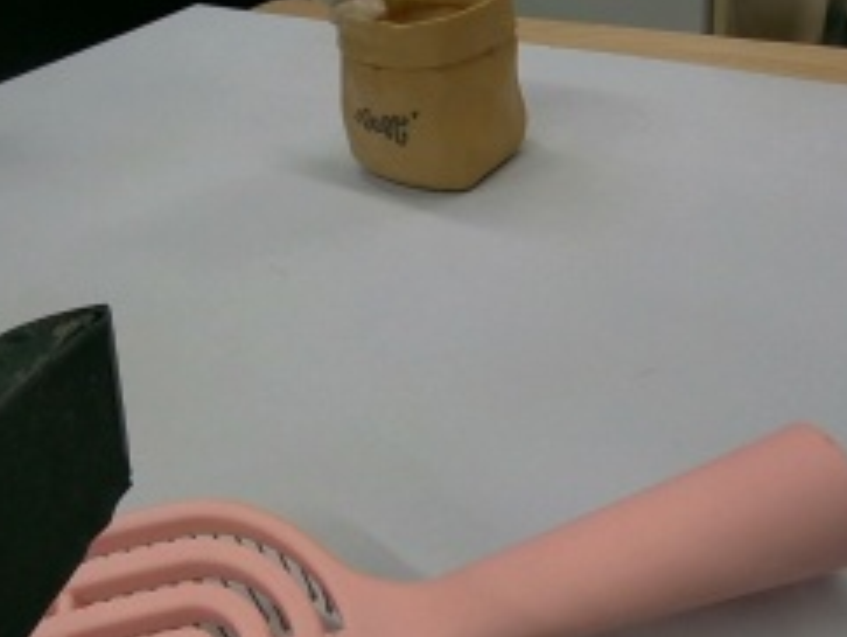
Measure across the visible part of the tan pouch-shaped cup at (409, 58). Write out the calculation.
Physical span ≈ 7.5 cm
Endpoints: (341, 69), (517, 43)
Span in the image = sqrt((517 - 341)^2 + (69 - 43)^2) = 178 px
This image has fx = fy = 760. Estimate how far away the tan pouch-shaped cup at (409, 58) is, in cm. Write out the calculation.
Depth = focal length * physical span / span in the image = 760 * 7.5 / 178 = 32.0 cm
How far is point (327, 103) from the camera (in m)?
0.46
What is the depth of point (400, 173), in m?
0.34
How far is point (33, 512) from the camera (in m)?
0.07
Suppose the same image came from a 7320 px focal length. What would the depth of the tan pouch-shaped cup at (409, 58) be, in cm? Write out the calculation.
Depth = focal length * physical span / span in the image = 7320 * 7.5 / 178 = 308.4 cm
